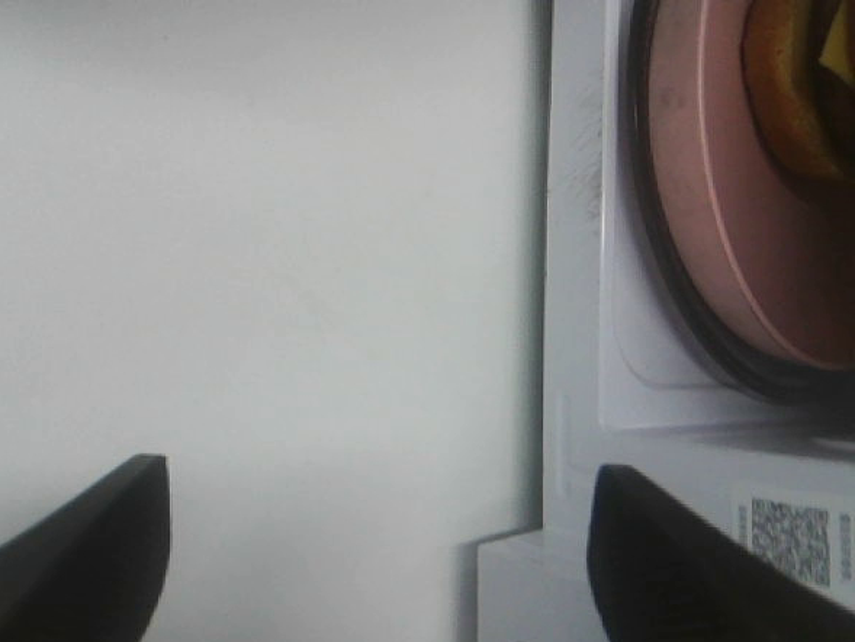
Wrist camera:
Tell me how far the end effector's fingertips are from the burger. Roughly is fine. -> Around 28 cm.
